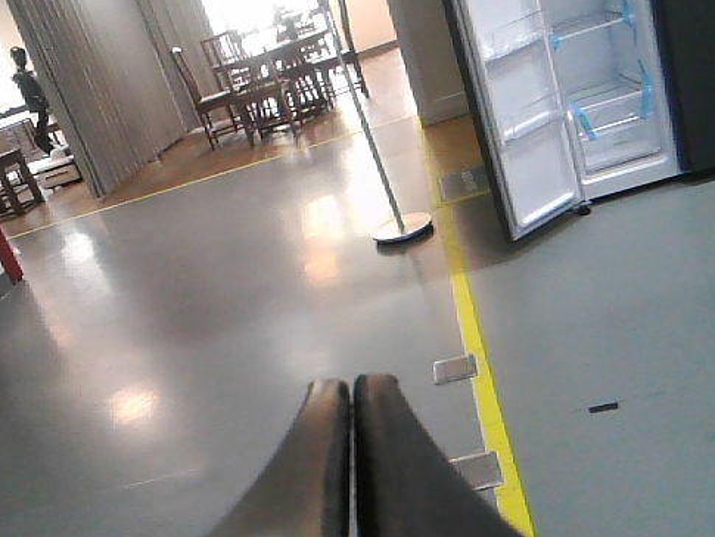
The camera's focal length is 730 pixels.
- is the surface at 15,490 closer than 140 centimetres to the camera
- no
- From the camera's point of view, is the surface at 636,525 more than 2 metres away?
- no
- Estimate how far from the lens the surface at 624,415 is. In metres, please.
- 1.763 metres
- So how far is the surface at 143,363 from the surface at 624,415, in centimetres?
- 186.9 centimetres
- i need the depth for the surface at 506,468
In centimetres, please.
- 171.0 centimetres
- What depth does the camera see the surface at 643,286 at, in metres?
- 2.245 metres
